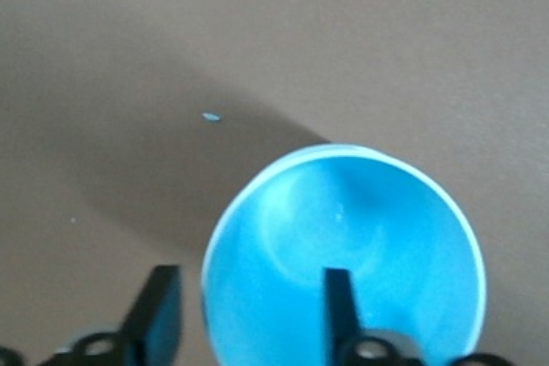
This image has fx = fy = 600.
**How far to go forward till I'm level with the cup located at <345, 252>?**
9.6 cm.

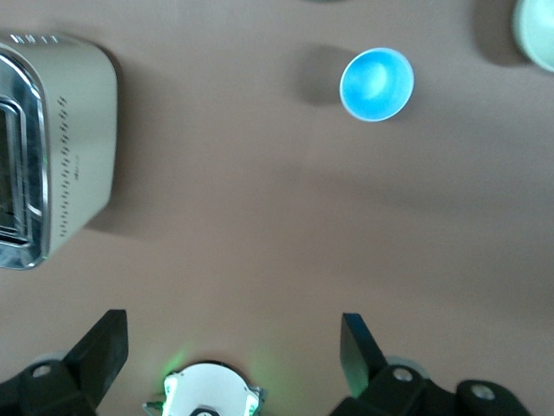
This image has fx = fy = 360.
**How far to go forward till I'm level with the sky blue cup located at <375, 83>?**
31.5 cm.

